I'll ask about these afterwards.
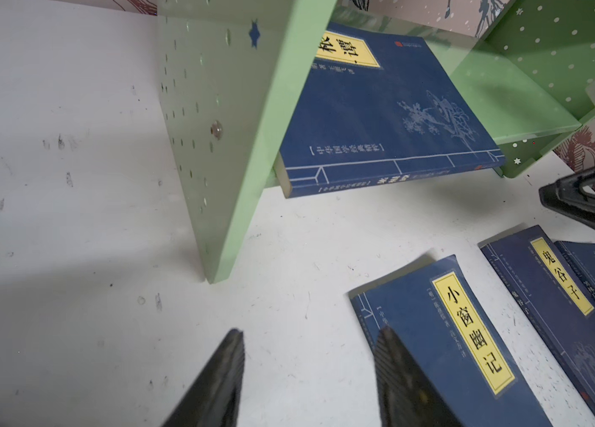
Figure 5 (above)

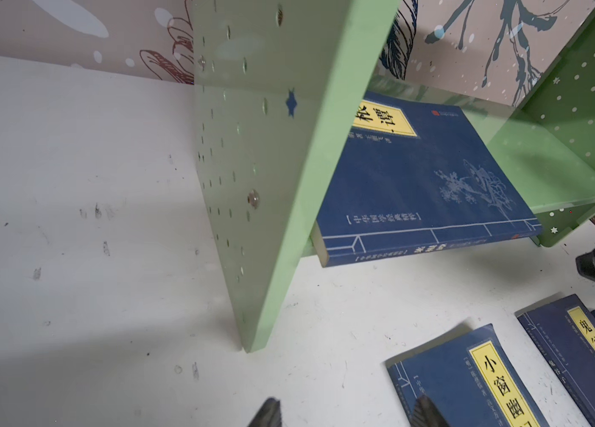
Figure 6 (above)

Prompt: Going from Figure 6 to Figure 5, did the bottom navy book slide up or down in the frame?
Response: Up

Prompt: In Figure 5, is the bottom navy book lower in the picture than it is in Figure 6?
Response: No

